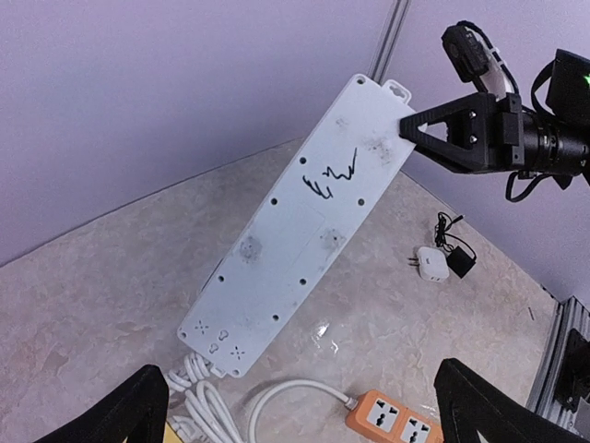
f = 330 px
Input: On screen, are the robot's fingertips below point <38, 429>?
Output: No.
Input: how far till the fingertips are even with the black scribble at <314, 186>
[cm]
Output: 19.3 cm.
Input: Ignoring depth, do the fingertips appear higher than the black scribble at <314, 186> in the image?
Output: No.
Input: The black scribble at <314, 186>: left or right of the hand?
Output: Right.
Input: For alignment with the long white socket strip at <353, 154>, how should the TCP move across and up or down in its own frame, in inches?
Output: 1.9 in right; 0.8 in up.
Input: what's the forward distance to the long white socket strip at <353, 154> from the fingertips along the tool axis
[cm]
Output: 20.0 cm.
